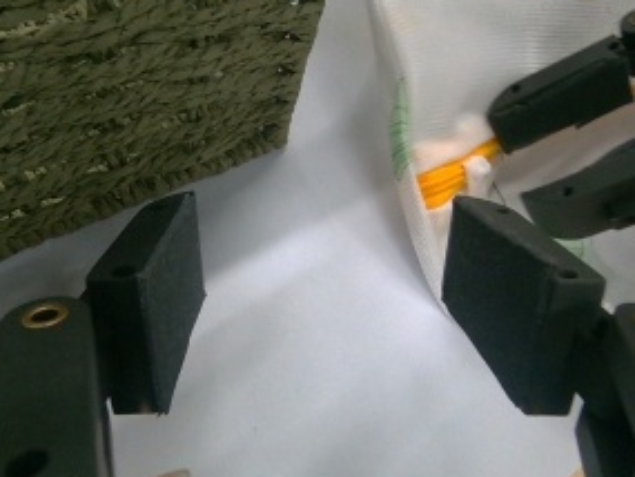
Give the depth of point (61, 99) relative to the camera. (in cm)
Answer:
10.0 cm, roughly.
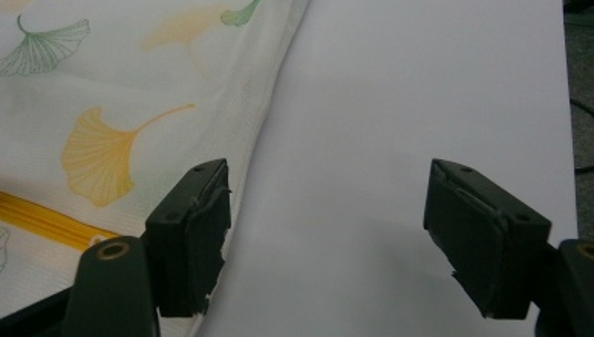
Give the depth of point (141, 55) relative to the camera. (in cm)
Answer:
18.1 cm, roughly.
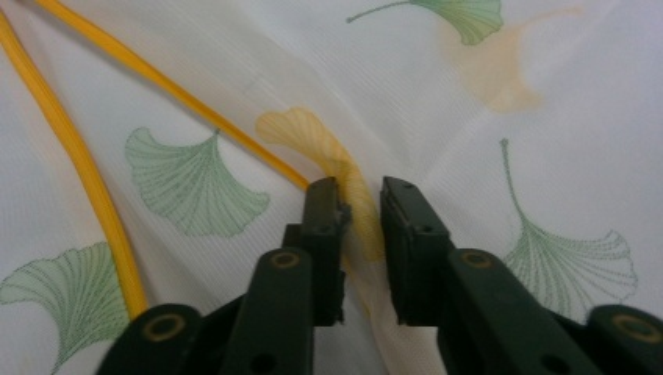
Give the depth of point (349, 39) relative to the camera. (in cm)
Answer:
13.2 cm, roughly.
